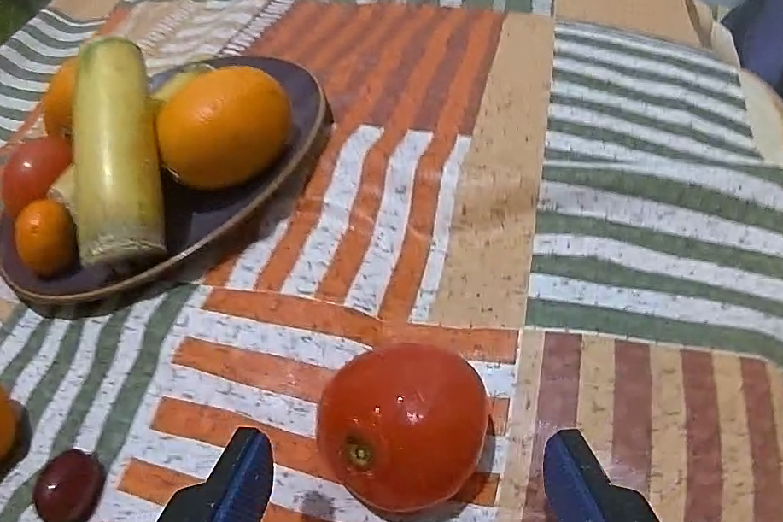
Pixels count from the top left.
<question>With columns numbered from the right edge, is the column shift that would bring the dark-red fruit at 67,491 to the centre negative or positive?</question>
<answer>negative</answer>
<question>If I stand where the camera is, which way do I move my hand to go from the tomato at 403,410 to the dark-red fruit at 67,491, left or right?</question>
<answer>left</answer>
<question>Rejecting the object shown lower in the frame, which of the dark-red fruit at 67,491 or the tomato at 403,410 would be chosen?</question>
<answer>the tomato</answer>
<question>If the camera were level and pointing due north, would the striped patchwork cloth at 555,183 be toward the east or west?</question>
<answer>east</answer>
